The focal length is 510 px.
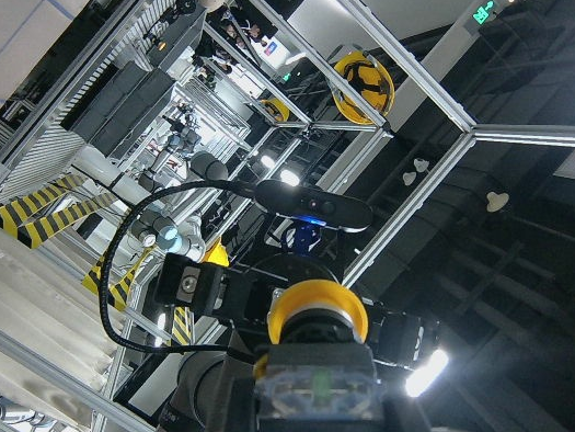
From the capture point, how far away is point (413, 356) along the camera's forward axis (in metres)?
0.252

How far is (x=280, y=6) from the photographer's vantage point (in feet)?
6.938

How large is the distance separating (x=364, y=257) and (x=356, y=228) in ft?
3.446

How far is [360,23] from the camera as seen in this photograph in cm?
121.3

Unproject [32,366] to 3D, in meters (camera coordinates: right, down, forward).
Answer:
(-0.619, 0.365, 1.213)

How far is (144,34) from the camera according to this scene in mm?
1981

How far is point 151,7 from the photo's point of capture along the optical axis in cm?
179.1

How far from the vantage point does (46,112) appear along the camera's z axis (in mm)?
1682

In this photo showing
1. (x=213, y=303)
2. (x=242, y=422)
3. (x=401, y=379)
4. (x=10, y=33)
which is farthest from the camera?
(x=10, y=33)

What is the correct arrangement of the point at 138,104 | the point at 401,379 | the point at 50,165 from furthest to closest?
the point at 50,165 → the point at 138,104 → the point at 401,379

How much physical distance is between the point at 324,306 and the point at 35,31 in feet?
3.385

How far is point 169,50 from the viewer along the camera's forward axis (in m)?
2.151

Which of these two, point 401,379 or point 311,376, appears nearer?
point 311,376

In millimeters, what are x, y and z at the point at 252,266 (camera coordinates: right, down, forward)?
(-21, 31, 308)

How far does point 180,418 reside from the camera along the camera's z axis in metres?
0.520

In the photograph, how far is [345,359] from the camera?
15.0cm

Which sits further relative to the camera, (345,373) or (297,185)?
(297,185)

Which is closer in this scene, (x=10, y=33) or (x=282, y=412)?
(x=282, y=412)

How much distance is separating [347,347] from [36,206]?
2240 millimetres

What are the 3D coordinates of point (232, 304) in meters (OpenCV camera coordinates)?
(-0.030, 0.048, 0.274)

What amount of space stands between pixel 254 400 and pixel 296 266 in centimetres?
18.3

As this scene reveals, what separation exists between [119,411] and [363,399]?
127.5 centimetres

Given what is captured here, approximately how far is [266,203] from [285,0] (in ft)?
6.424
